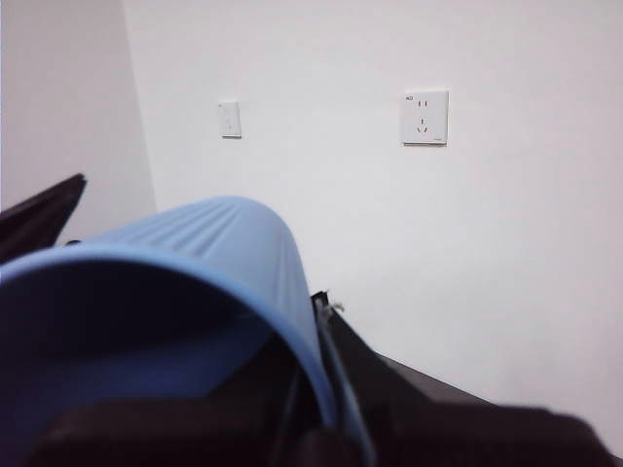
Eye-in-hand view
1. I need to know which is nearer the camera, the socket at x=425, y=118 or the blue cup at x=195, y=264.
The blue cup
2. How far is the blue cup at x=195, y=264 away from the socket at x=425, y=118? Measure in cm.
About 74.0 cm
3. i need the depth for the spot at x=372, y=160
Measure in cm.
About 85.6 cm
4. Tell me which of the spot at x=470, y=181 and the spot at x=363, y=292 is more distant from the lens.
The spot at x=363, y=292
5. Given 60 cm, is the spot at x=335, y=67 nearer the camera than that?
No
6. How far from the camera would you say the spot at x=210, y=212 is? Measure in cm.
About 18.0 cm
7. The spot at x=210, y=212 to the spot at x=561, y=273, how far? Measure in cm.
About 67.4 cm
